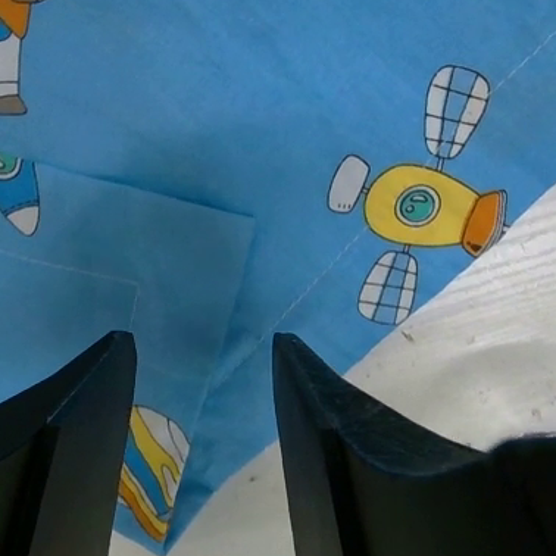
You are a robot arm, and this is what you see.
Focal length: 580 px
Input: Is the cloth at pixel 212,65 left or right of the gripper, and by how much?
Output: 0.4 cm to the right.
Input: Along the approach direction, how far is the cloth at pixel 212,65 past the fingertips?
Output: About 5.1 cm.
